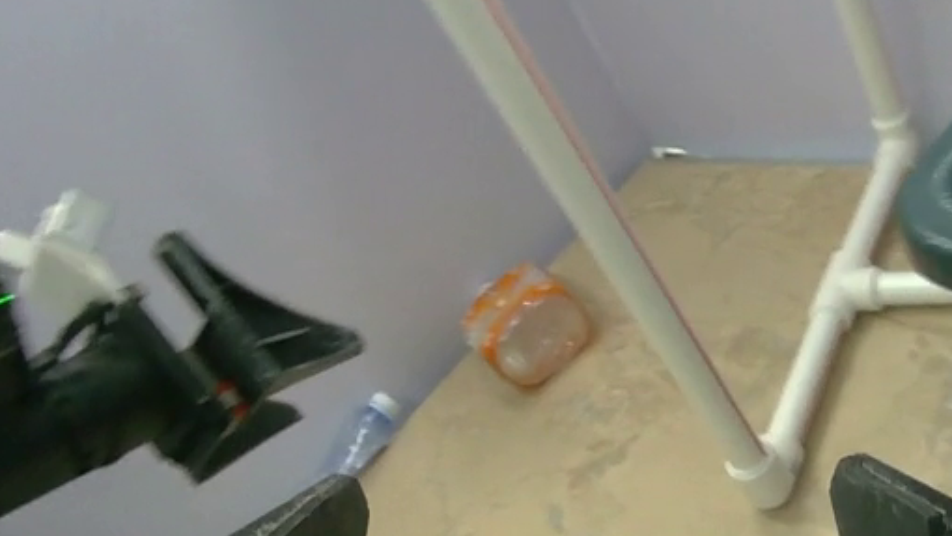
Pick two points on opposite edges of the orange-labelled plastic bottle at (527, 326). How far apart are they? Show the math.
True size ≈ 12.7 cm
Endpoints: (487, 286), (566, 365)
Size in the image = √((566 − 487)² + (365 − 286)²) = 112 px
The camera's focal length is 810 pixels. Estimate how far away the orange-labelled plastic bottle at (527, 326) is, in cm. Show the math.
Distance = focal length × true size ÷ size in the image = 810 × 12.7 ÷ 112 = 91.8 cm
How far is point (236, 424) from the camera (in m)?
0.430
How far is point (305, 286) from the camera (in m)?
0.804
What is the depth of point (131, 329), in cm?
41.4
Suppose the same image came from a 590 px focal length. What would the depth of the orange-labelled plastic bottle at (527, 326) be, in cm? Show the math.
Distance = focal length × true size ÷ size in the image = 590 × 12.7 ÷ 112 = 66.9 cm
